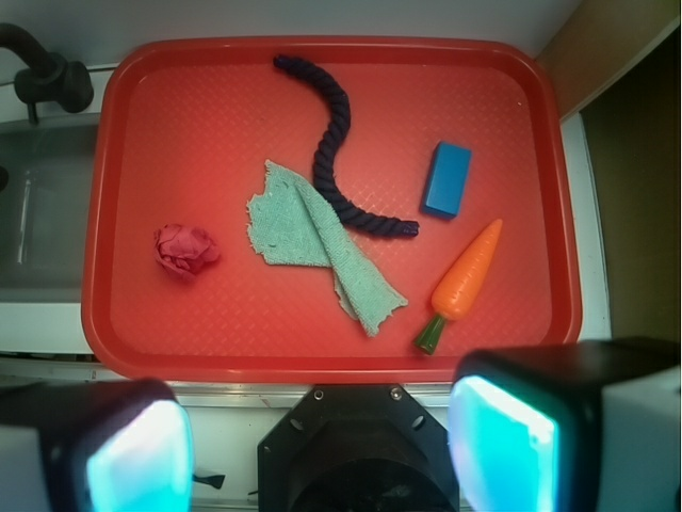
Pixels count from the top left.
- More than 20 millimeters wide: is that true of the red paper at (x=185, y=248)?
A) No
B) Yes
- B
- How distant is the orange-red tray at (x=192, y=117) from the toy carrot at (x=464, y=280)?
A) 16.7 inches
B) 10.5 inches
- B
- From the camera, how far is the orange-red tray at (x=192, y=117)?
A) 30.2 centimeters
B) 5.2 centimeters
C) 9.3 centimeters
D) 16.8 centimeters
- A
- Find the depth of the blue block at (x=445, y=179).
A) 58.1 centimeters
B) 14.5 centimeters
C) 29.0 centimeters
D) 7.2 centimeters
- C
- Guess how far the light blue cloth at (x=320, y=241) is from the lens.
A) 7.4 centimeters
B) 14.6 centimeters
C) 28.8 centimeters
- C
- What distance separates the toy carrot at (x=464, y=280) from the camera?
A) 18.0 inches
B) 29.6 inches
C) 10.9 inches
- C
